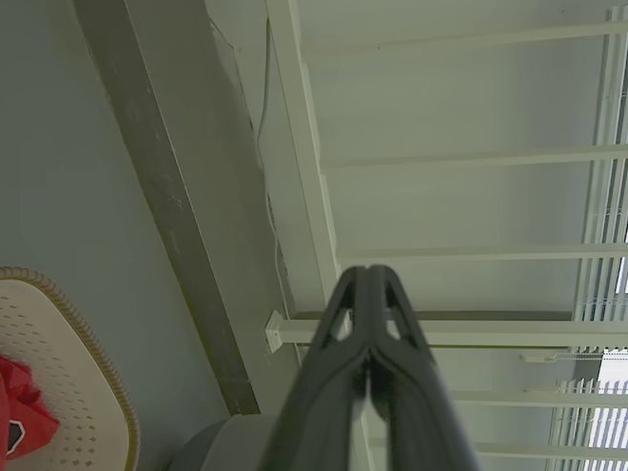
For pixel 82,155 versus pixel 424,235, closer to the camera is pixel 82,155.
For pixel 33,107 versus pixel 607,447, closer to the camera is pixel 33,107.
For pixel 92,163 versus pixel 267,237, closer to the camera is pixel 92,163.
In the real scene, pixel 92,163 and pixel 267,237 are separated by 46.5 cm, point to point.
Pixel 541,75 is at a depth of 79.8 cm.
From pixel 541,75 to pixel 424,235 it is 37.4 cm.
